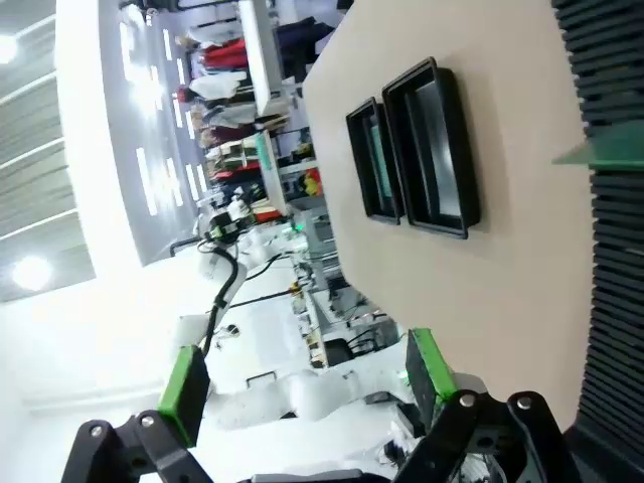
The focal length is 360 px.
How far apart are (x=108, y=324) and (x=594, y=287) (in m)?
4.644

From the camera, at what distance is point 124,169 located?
12.416 feet

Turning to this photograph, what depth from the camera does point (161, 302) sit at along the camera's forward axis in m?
3.977

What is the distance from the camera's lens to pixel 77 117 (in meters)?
3.273

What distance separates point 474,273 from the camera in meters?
0.403

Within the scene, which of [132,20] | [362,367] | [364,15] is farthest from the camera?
[132,20]

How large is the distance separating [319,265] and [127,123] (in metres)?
3.316

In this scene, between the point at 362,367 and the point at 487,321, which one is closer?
the point at 487,321

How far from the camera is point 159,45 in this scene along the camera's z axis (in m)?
4.728

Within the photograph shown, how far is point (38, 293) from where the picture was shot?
11.786 feet

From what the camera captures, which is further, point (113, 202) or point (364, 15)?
point (113, 202)

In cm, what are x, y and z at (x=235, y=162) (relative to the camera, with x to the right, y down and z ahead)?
(-84.0, -84.7, 340.1)

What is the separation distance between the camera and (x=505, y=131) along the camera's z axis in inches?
11.31

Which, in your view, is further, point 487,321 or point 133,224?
point 133,224

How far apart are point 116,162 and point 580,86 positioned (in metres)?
4.293

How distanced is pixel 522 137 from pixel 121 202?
13.617 feet

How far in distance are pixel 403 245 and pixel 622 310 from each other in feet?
1.386

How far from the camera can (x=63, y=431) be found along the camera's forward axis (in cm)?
336.8

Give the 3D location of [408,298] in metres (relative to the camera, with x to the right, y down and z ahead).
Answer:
(0.152, 0.086, 0.632)

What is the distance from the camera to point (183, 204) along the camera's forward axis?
6.116m

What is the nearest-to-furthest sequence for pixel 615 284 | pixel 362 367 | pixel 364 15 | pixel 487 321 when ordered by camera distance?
pixel 615 284
pixel 487 321
pixel 364 15
pixel 362 367

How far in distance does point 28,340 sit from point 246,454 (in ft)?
10.593

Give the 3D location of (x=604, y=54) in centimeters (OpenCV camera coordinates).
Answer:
(16.7, -11.6, 14.6)
